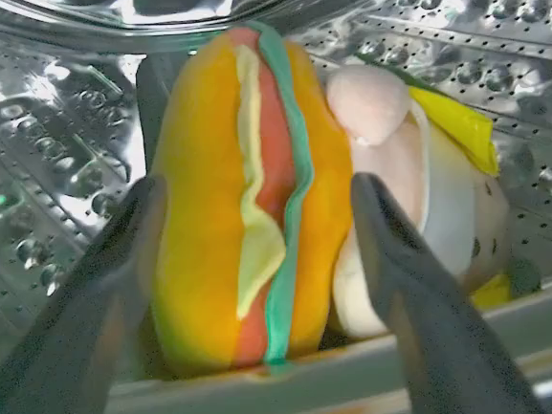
Question: Point <227, 277> — depth, in cm? Just the number.
Answer: 12.7

Question: Point <214, 232> — depth, in cm? Just the number.
Answer: 12.8

Question: Point <210, 359> — depth, in cm? Just the number.
Answer: 12.6

Question: Point <380, 400> — depth, in cm? Just the number.
Answer: 11.5

